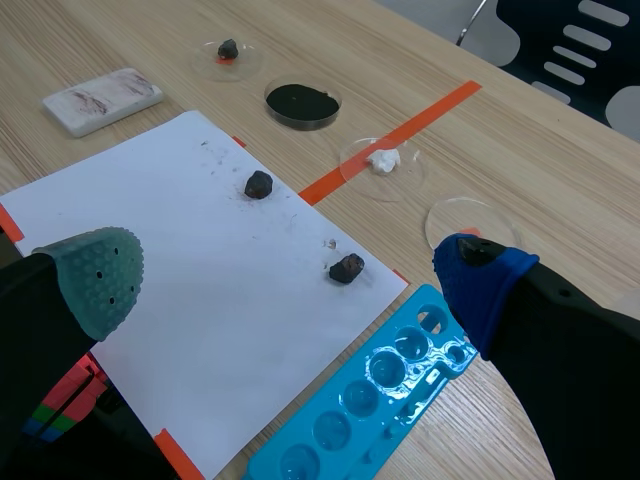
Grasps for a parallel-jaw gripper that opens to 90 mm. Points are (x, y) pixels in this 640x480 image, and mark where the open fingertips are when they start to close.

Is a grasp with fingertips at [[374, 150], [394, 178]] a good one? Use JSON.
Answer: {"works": true}

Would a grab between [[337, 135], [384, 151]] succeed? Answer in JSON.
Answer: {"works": false, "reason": "misses"}

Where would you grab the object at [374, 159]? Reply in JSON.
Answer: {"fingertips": [[357, 155], [407, 171]]}

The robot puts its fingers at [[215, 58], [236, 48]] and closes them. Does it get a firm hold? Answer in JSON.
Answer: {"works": true}

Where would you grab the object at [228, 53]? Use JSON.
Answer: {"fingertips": [[215, 44], [243, 65]]}

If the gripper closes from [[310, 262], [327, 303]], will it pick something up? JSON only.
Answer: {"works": false, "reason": "misses"}

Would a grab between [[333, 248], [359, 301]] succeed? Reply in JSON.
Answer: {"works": true}

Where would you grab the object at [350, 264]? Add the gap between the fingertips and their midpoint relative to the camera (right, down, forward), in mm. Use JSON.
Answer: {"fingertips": [[337, 254], [356, 294]], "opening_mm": 39, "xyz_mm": [17, 30, 325]}

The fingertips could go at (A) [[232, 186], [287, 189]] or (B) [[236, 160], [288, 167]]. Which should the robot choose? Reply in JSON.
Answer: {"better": "A", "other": "misses"}

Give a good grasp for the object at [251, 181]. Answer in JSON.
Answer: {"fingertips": [[235, 188], [284, 188]]}

